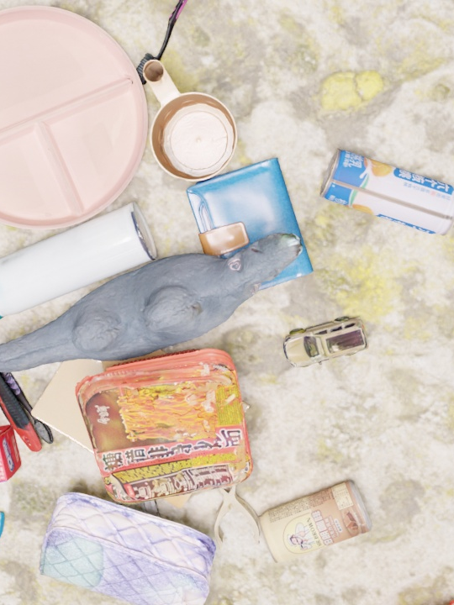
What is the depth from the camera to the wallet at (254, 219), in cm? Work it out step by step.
Edges: (229, 172), (267, 288)
True span across the view ≈ 13.1 cm
Span in the image = √((267 − 229)² + (288 − 172)²) = 122 px
Focal length ≈ 770 px
Depth = focal length × true span / span in the image = 770 × 13.1 / 122 = 82.7 cm
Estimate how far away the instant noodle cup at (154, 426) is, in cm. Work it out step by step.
Edges: (89, 436), (244, 408)
True span across the view ≈ 16.8 cm
Span in the image = √((244 − 89)² + (436 − 408)²) = 158 px
Depth = focal length × true span / span in the image = 770 × 16.8 / 158 = 81.9 cm
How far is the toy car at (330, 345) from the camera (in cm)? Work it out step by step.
Edges: (284, 352), (364, 331)
True span across the view ≈ 9.1 cm
Span in the image = √((364 − 284)² + (352 − 331)²) = 83 px
Depth = focal length × true span / span in the image = 770 × 9.1 / 83 = 84.4 cm
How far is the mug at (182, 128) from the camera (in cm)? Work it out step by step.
Edges: (161, 62), (161, 166)
True span across the view ≈ 10.6 cm
Span in the image = 166 − 62 = 104 px
Depth = focal length × true span / span in the image = 770 × 10.6 / 104 = 78.5 cm
